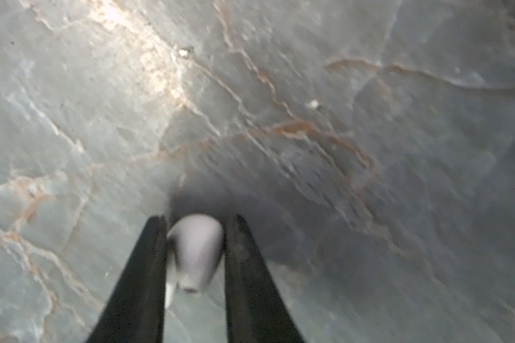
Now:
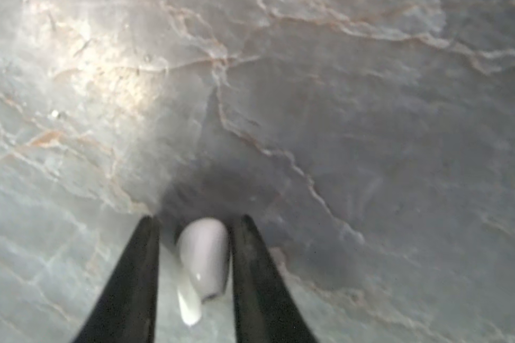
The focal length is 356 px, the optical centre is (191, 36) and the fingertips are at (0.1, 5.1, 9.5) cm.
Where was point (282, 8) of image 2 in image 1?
out of view
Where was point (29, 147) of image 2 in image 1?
[268, 133]
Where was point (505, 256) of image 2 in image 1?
out of view
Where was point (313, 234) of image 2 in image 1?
out of view
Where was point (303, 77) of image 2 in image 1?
out of view
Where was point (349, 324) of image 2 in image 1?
out of view
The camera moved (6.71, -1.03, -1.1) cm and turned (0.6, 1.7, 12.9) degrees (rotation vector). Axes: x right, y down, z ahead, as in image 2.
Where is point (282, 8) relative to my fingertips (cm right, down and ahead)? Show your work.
Match in image 1: out of view, so can't triangulate
Depth ≈ 8.3 cm
Right of the camera = (x - centre x) × depth / focal length = (282 - 191) × 8.3 / 356 = 2.1 cm
Down from the camera = (y - centre y) × depth / focal length = (8 - 36) × 8.3 / 356 = -0.7 cm
From the fingertips = (right, down, depth) - fingertips = (2.1, -0.7, 8.3) - (0.1, 5.1, 9.5) = (2.0, -5.8, -1.2) cm
Between the fingers? no
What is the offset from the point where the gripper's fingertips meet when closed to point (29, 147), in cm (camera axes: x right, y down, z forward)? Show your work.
Match in image 1: (268, 133)
Lens distortion: small
Without the rotation = (268, 133) rotated by (-0.6, -1.7, -12.9) degrees = (277, 118)
Parallax in x = 277 - 29 = 248 px
Pixels from centre = 277 - 191 = 86 px
Depth = (focal length × move right - pixels from centre × move ahead) / parallax = (356 × 6.71 - 86 × (-1.1)) / 248 = (2388.76 - (-94.6)) / 248 = 2483.36 / 248 = 10.0 cm
Right of the camera ≈ -4.6 cm
Down from the camera ≈ 2.9 cm
From the fingertips = (right, down, depth) - fingertips = (-4.6, 2.9, 10.0) - (0.1, 5.1, 9.5) = (-4.7, -2.2, 0.5) cm
Between the fingers? maybe
